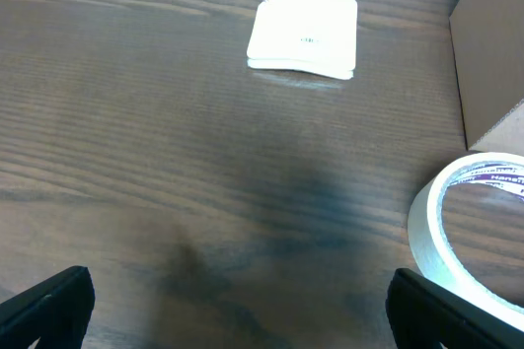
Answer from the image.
(1) Report the depth value at the tape roll. Answer in inches. Round it.
Solution: 7 inches
(2) In this wrist-cam shot, is the tape roll on the left or the right side of the fingers?
Solution: right
